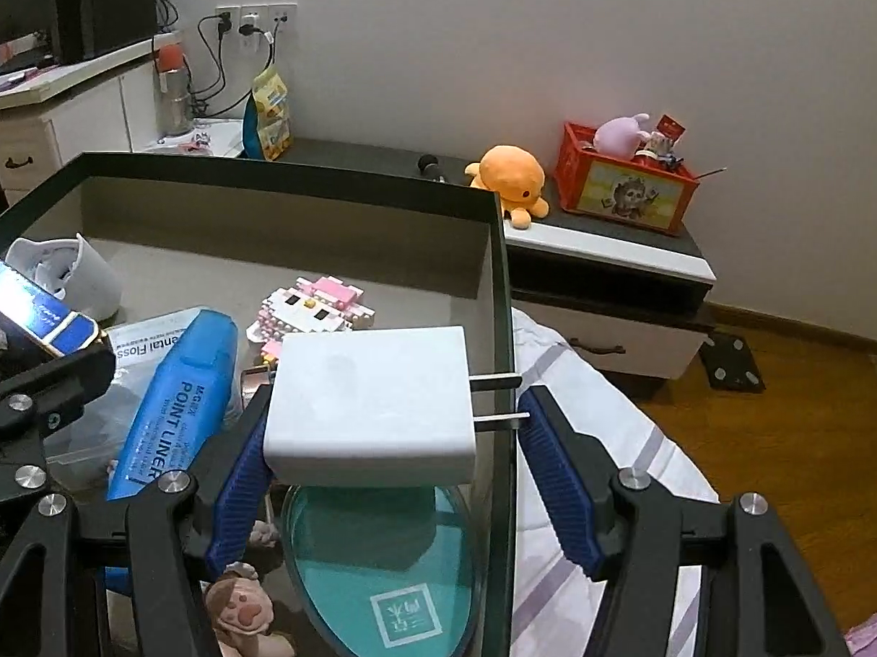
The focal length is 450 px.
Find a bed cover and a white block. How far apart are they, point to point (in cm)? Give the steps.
Bed cover: pixel (554, 599), depth ≈ 12.0 cm
White block: pixel (366, 407), depth ≈ 10.0 cm
Offset in the image plane ≈ 10.3 cm
Depth offset = 12.0 - 10.0 = 2.0 cm
Distance = √(offset in the image plane² + depth offset²) = √(10.3² + 2.0²) = 10.5 cm
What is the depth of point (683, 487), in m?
0.153
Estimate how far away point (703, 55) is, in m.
0.844
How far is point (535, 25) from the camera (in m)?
0.908
